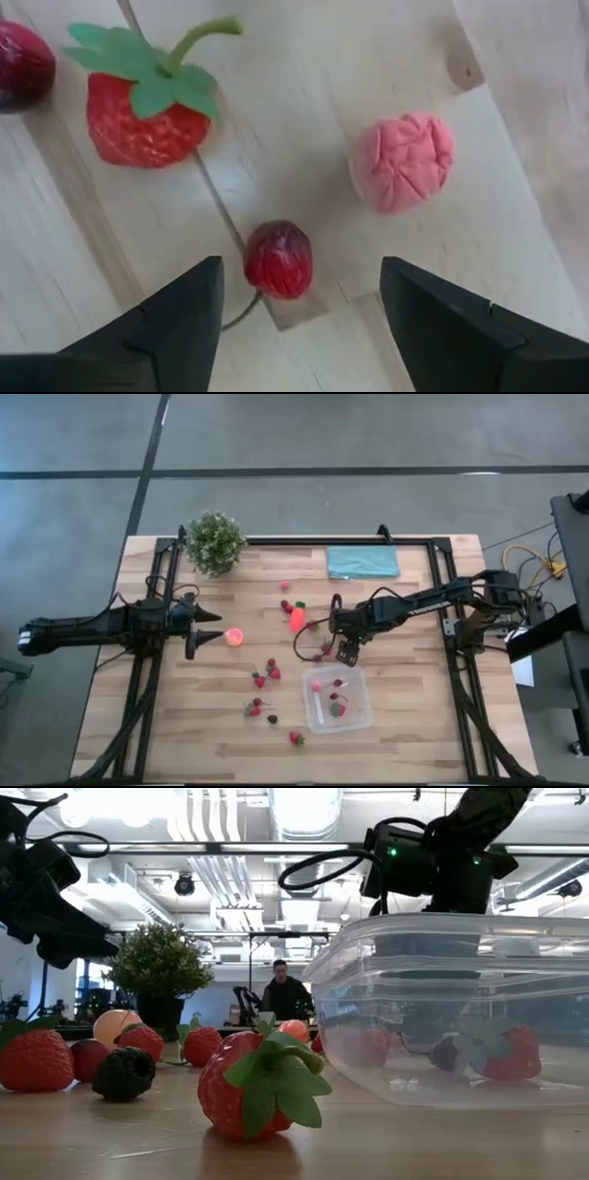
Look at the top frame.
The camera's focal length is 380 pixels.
to reach the leafy strawberry at <144, 110> the gripper should move how much each direction in its frame
(A) 4.0 cm to the left, 4.7 cm down and 1.1 cm back
(B) 4.0 cm to the right, 4.7 cm down and 1.1 cm back
(C) 4.0 cm to the left, 4.7 cm up and 1.1 cm back
(D) 4.0 cm to the right, 4.7 cm up and 1.1 cm back
Answer: C
Which way must you shift to be aligned with the pink lumpy raspberry at <403, 159>: left or right?
(A) left
(B) right
Answer: B
What is the separation between the fingertips and the dark red cherry at <278, 258>?
Answer: 1.2 cm
